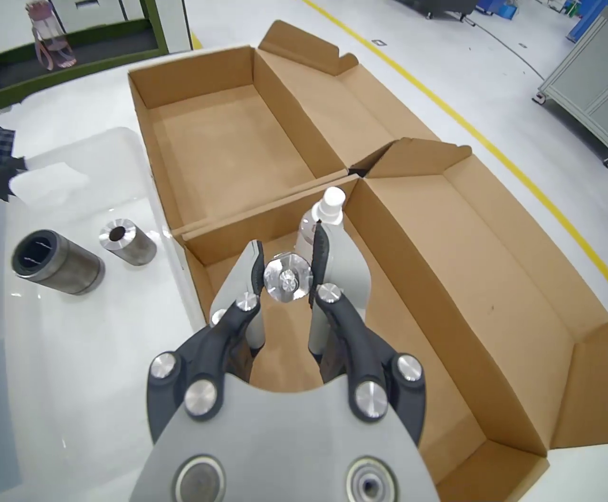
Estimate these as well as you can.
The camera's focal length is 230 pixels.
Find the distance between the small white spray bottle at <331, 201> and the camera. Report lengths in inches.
6.5 in
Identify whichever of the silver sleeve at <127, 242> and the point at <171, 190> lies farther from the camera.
the point at <171, 190>
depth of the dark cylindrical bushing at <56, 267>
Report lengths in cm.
21.2 cm
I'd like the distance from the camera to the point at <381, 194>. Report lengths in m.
0.268 m
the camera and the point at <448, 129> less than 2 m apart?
yes
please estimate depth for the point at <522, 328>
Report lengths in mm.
234 mm
